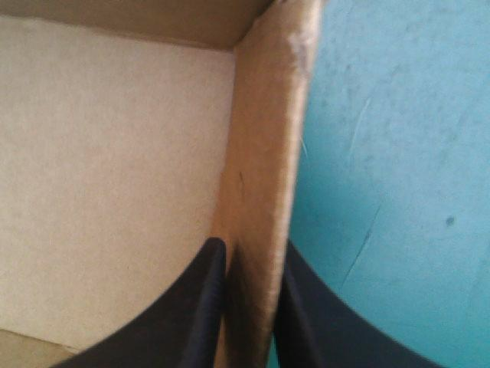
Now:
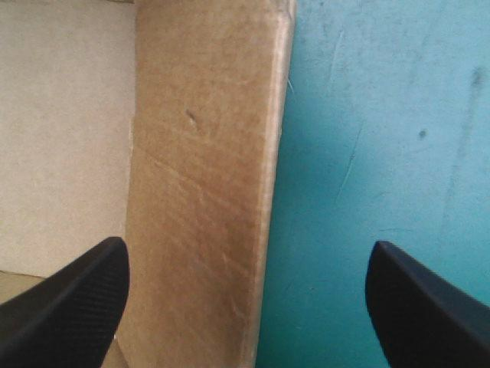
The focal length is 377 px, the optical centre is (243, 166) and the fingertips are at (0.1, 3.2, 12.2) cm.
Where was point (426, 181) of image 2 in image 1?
[449, 273]
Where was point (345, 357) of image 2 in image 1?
out of view
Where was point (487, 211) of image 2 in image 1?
out of view
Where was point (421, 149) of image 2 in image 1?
[447, 237]
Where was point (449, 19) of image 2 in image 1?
[489, 100]
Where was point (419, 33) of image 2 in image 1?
[456, 111]
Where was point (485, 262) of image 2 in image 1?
out of view
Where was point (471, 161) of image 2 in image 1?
out of view
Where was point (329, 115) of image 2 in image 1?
[346, 187]
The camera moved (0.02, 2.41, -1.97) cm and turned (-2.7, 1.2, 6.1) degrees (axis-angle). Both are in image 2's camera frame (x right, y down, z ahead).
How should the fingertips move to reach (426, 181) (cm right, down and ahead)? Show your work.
Same point in image 1: (449, 273)
Lens distortion: small
With the camera's turn undone = (449, 273) rotated by (2.7, -1.2, -6.1) degrees = (446, 232)
Disparity in y = 232 - 181 = 51 px
Pixels from centre = 232 - 166 = 66 px
Depth = (focal length * move down - pixels from centre * move ahead) / disparity = (377 * 2.41 - 66 * (-1.97)) / 51 = (908.57 - (-130.02)) / 51 = 1038.59 / 51 = 20.4 cm
Right of the camera ~ 9.7 cm
Down from the camera ~ 0.8 cm
From the fingertips = (right, down, depth) - fingertips = (9.7, 0.8, 20.4) - (0.1, 3.2, 12.2) = (9.6, -2.4, 8.2) cm
Between the fingers? no
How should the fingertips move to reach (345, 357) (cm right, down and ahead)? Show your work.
Same point in image 1: out of view, so can't triangulate
Depth by eye ~ 22.9 cm
Right of the camera = (x - centre x) * depth / focal length = (345 - 243) * 22.9 / 377 = 6.2 cm
Down from the camera = (y - centre y) * depth / focal length = (357 - 166) * 22.9 / 377 = 11.6 cm
From the fingertips = (right, down, depth) - fingertips = (6.2, 11.6, 22.9) - (0.1, 3.2, 12.2) = (6.1, 8.4, 10.7) cm
Between the fingers? no
